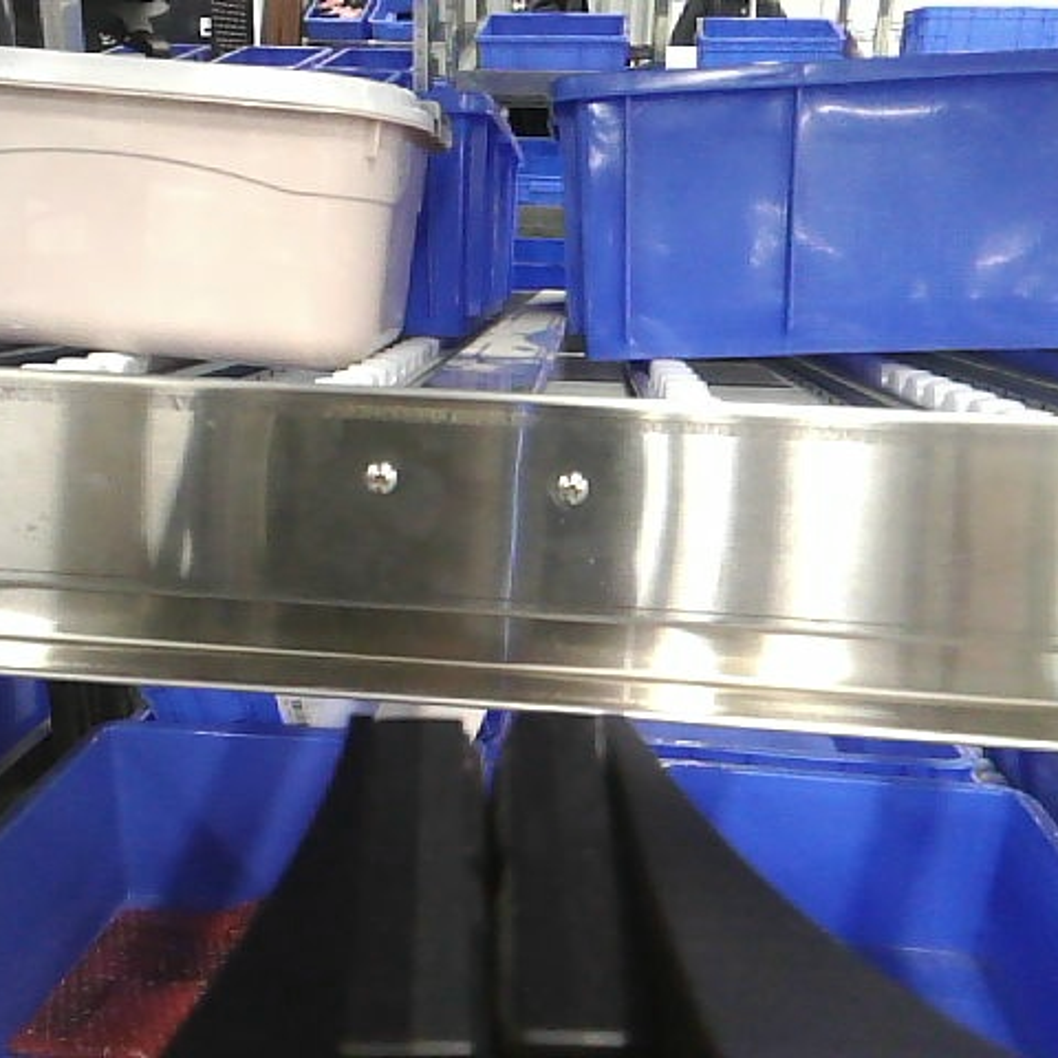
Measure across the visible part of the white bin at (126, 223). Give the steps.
Actual size ≈ 14.6 cm
Opposite edges: (116, 349), (139, 63)
Size in the image = √((139 - 116)² + (349 - 63)²) = 287 px
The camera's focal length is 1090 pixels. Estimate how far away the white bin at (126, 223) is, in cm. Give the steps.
Depth = focal length × actual size / size in the image = 1090 × 14.6 / 287 = 55.4 cm
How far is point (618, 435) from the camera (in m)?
0.326
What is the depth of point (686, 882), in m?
0.082
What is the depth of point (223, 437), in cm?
33.8
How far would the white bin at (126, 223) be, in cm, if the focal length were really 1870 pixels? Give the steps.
Depth = focal length × actual size / size in the image = 1870 × 14.6 / 287 = 95.1 cm
